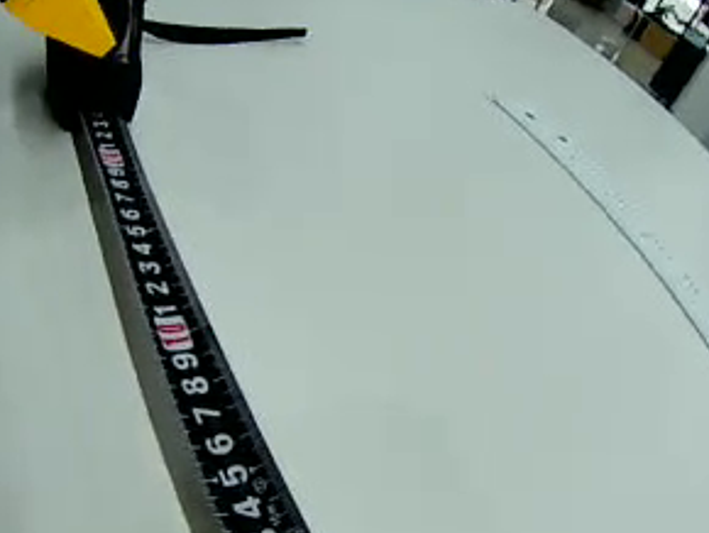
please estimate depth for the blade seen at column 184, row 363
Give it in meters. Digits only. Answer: 0.146
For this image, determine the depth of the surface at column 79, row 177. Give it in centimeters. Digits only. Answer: 20.1
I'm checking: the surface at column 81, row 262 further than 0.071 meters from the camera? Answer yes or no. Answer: yes
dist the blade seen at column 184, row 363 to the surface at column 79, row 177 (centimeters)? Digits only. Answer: 11.2
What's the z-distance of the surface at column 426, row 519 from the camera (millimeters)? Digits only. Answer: 147
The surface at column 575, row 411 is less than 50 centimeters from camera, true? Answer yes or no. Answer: yes
